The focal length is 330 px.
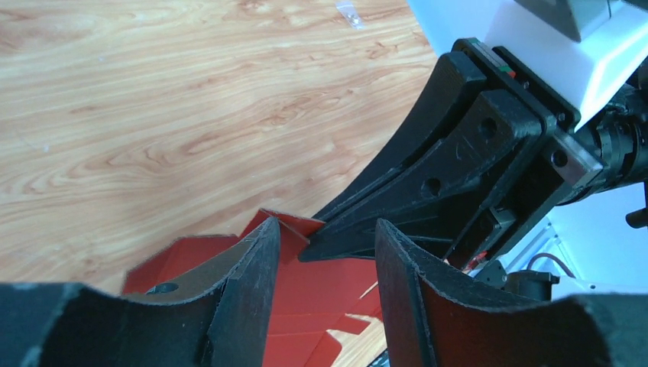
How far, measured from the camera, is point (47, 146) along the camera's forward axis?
1.140ft

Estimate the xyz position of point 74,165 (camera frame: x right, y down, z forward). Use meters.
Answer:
(-0.276, -0.023, 0.353)

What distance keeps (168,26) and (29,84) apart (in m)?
0.176

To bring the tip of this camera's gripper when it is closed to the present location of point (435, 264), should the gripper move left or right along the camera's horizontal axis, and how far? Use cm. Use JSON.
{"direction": "right", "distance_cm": 3.2}

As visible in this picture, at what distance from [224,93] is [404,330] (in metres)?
0.436

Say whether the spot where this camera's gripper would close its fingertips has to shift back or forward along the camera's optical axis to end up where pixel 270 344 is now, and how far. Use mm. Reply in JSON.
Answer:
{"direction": "forward", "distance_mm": 91}

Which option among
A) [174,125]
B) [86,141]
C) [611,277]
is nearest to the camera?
[86,141]

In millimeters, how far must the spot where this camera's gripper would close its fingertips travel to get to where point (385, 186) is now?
33

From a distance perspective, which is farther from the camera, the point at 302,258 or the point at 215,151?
the point at 215,151

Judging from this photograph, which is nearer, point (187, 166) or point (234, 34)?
point (187, 166)

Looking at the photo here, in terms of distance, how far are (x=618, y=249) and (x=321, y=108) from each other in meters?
0.631

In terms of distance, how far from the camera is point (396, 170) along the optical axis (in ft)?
0.506

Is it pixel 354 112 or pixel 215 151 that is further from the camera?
pixel 354 112

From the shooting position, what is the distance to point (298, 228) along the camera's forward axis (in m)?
0.165

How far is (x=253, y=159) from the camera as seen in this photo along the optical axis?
44.8 centimetres

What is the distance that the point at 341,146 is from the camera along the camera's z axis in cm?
52.0

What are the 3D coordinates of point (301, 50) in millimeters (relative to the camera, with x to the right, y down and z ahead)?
(-46, -223, 537)

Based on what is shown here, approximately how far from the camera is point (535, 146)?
117 mm

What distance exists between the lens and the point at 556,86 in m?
0.119

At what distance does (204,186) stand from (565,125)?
1.243 ft

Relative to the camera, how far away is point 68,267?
32.8cm

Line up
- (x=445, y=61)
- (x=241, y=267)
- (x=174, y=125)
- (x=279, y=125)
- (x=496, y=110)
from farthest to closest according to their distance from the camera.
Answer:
1. (x=279, y=125)
2. (x=174, y=125)
3. (x=445, y=61)
4. (x=496, y=110)
5. (x=241, y=267)

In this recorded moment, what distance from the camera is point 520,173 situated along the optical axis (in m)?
0.131

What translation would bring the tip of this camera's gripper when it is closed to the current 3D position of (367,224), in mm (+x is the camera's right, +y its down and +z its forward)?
(19, 1, 11)

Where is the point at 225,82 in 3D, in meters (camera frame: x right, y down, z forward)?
(-0.146, -0.145, 0.461)

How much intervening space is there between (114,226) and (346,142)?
332 mm

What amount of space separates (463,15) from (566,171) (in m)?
0.696
